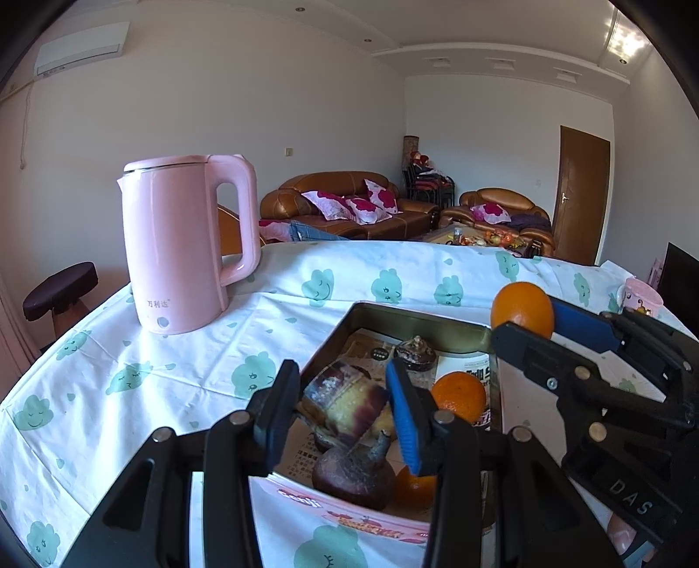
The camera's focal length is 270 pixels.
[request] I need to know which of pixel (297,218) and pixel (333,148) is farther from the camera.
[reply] pixel (333,148)
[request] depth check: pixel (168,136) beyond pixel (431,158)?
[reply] no
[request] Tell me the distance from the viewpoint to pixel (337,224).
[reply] roughly 6.6 feet
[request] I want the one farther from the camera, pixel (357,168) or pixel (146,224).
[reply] pixel (357,168)
